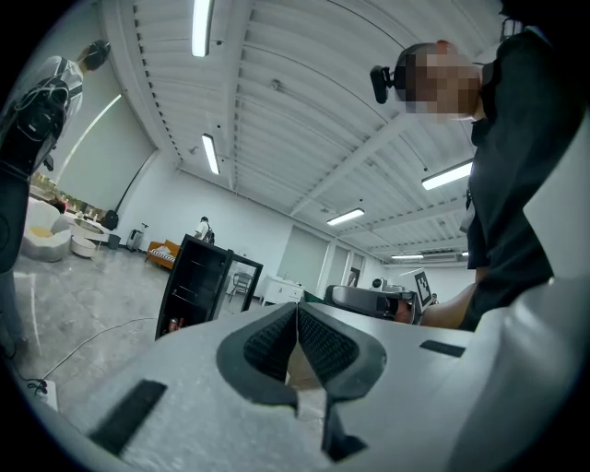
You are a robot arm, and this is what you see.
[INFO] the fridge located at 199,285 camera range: 1.0 meters.
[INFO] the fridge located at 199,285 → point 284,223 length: 3.4 meters.
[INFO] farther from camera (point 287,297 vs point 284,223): Point 284,223.
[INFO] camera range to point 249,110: 1.5 meters.
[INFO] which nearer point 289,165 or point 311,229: Point 289,165.
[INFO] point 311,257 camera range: 4.5 meters.
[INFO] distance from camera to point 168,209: 3.1 meters.
